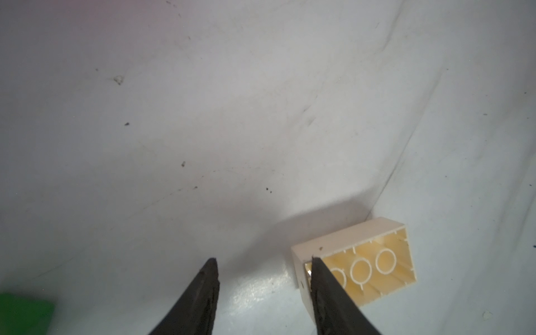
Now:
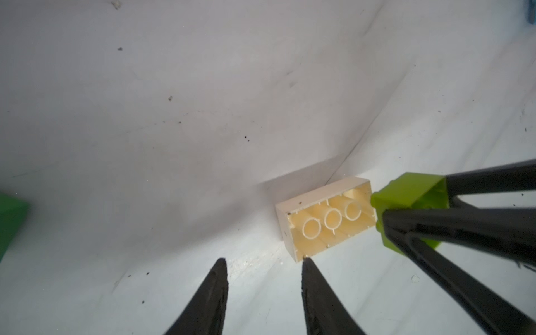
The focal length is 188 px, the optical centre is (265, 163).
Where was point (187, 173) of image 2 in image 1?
[209, 240]
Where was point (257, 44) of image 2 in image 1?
[266, 86]
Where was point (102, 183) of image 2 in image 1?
[124, 266]
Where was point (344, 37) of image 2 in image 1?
[362, 57]
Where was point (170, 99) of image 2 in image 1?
[183, 164]
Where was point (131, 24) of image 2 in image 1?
[134, 96]
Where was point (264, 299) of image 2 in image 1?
out of view
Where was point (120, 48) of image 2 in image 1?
[126, 124]
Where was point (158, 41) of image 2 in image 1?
[163, 107]
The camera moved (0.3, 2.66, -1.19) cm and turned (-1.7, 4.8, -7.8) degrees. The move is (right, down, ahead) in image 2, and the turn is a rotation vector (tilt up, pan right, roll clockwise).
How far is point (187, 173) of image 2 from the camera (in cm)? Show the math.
In image 1: (209, 240)
Lens distortion: small
With the camera's turn undone = (209, 240) rotated by (1.7, -4.8, 7.8) degrees = (182, 226)
Shift in y = 226 - 173 = 53 px
Pixels from centre = 226 - 163 = 63 px
Depth = (focal length * move down - pixels from centre * move ahead) / shift = (188 * 2.66 - 63 * (-1.19)) / 53 = (500.08 - (-74.97)) / 53 = 575.05 / 53 = 10.8 cm
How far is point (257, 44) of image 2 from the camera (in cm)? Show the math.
In image 1: (266, 86)
Lens distortion: small, but non-square pixels can throw off triangulation
Depth ≈ 12.2 cm
